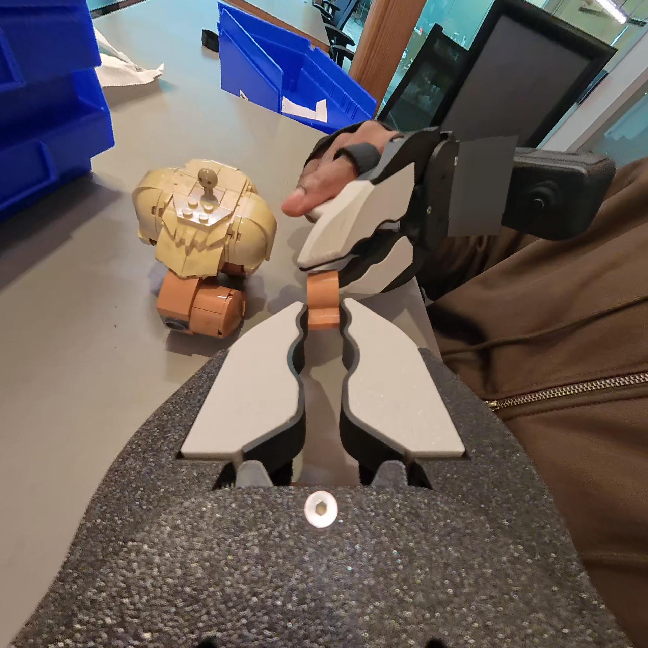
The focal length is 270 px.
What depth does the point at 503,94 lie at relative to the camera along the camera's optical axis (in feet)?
1.964

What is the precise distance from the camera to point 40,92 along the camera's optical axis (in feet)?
0.530

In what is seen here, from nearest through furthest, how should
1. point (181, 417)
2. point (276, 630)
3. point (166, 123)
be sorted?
point (276, 630)
point (181, 417)
point (166, 123)

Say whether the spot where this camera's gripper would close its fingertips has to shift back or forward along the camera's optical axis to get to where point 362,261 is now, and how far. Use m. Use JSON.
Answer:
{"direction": "forward", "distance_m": 0.023}

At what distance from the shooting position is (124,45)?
556 mm

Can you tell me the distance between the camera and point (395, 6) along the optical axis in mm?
1103

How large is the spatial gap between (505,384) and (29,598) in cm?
30.3

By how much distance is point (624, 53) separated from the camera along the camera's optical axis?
1401 millimetres

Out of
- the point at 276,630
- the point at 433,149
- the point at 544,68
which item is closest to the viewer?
the point at 276,630

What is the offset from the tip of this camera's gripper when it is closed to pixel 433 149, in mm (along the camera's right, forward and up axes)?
(69, 25, 99)

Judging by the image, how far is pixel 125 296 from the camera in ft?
0.582

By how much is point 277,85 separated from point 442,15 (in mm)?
4309

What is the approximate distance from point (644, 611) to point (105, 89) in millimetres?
611

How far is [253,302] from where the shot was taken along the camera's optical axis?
0.694 ft

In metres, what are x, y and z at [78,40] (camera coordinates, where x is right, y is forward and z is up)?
(-0.144, 0.159, 0.166)

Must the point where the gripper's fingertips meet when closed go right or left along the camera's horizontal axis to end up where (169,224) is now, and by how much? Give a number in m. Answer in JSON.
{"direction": "left", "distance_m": 0.080}

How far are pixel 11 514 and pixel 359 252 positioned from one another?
0.675ft

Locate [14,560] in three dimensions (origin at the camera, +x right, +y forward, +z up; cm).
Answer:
(-11.7, 10.3, -8.9)

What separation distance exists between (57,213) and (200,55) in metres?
0.778

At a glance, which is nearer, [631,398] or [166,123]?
[631,398]

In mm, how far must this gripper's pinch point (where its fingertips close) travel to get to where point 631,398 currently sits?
223

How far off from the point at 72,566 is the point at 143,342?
0.140 metres

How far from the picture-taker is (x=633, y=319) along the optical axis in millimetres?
203

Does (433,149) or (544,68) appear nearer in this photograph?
(433,149)

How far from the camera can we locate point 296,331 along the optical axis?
0.340ft

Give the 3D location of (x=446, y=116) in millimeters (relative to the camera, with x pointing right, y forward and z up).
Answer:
(295, 658, 502)

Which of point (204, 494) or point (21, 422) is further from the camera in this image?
point (21, 422)
